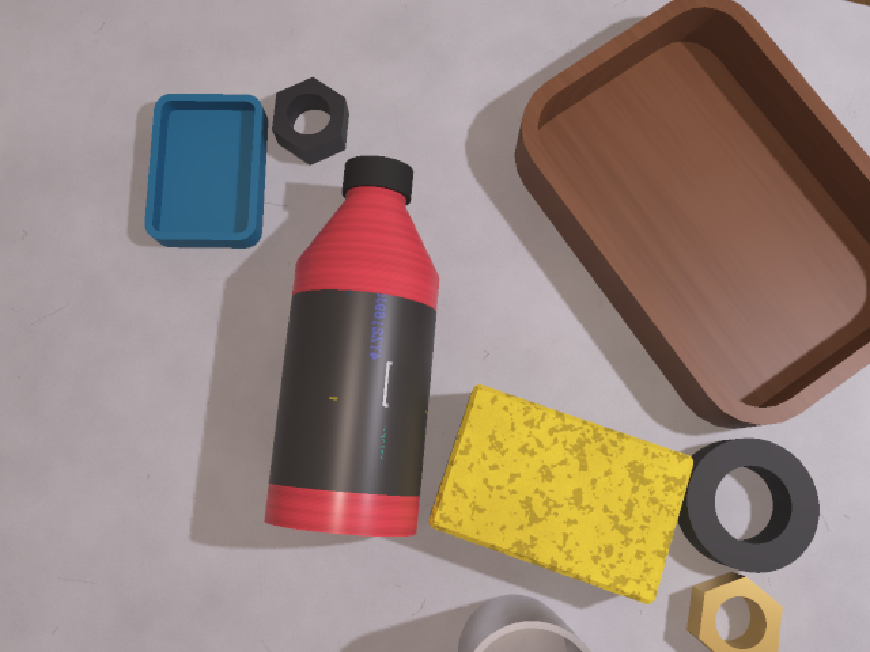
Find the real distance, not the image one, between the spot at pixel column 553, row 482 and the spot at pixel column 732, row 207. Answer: 15.8 cm.
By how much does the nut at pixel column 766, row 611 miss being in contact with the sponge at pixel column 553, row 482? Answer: 2.3 cm.
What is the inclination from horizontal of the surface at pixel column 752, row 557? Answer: 0°.
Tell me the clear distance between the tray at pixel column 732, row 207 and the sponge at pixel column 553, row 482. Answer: 2.3 cm.
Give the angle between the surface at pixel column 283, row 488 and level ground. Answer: 44°.
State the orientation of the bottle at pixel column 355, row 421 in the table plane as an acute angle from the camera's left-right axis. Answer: 85°.
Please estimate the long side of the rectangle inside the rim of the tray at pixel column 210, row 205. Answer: 6.4 cm.
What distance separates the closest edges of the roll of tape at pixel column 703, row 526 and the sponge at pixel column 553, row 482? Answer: 0.4 cm.
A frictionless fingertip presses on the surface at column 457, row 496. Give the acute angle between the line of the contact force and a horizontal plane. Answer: 90°.
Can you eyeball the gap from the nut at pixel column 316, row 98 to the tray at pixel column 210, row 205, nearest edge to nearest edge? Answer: 0.6 cm.
